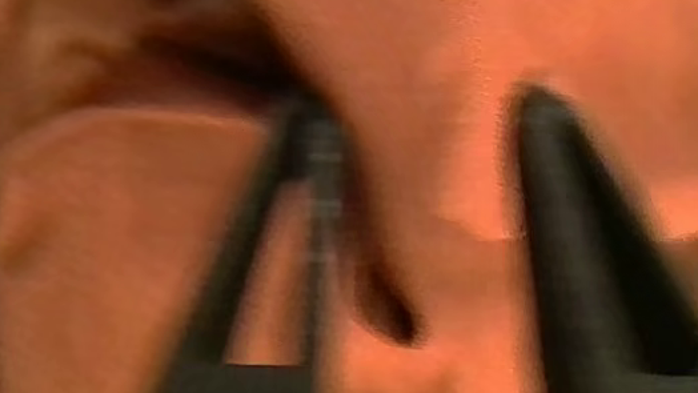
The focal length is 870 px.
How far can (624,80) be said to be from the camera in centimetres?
25.9

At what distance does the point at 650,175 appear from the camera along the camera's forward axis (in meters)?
0.25

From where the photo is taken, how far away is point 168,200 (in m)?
0.17

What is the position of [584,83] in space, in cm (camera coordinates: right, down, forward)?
(6.7, -3.3, 24.7)

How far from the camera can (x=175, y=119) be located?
16.4cm

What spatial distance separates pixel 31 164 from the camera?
0.513ft

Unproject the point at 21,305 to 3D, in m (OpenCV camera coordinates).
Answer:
(-0.058, 0.019, 0.156)

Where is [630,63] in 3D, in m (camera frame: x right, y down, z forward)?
(0.085, -0.041, 0.261)

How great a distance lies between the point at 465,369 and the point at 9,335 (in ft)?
0.36

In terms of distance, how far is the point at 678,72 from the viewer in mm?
274

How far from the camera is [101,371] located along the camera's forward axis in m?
0.16

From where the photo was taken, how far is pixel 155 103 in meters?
0.16

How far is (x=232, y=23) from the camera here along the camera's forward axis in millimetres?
167
